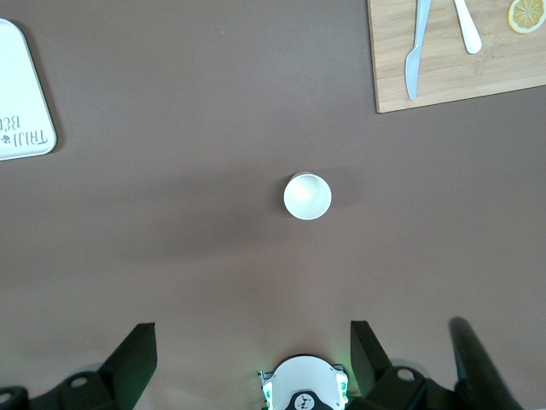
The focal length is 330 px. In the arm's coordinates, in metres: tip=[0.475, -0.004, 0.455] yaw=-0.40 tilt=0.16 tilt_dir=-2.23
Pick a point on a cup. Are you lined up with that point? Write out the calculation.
Cup: at (308, 194)
Where the gripper would land: (276, 170)
Gap right in the picture ~ 0.055 m
Gap up in the picture ~ -0.031 m
Picture right, in the arm's axes = (cos(yaw), sin(yaw)) = (cos(-0.40), sin(-0.40)) = (0.921, -0.389)
Picture up, in the arm's axes = (-sin(yaw), cos(yaw)) = (0.389, 0.921)
Move = gap right * picture right + gap up * picture up = 0.055 * (0.921, -0.389) + (-0.031) * (0.389, 0.921) = (0.039, -0.050) m
Goal = tip + move = (0.475, -0.004) + (0.039, -0.050) = (0.514, -0.054) m
Distance to move = sqrt(0.039**2 + (-0.050)**2) = 0.063 m
Lined up (within 0.02 m)? 0.063 >= 0.02, so no
